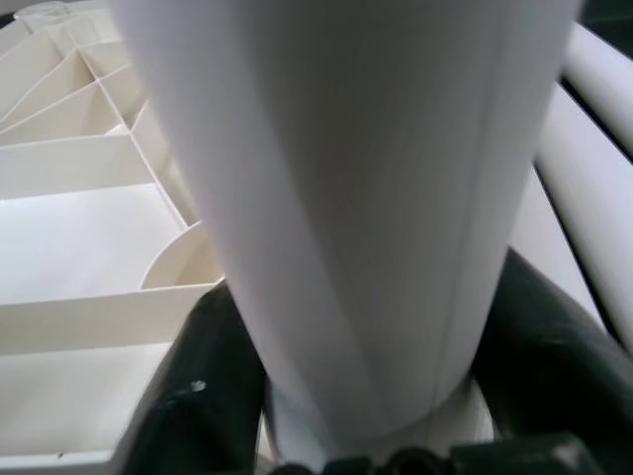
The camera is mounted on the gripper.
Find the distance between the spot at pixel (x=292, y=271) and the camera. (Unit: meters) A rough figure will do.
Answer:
0.06 m.
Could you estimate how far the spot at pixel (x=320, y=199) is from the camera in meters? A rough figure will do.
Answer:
0.05 m.
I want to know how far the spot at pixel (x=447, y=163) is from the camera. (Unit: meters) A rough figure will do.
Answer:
0.05 m.
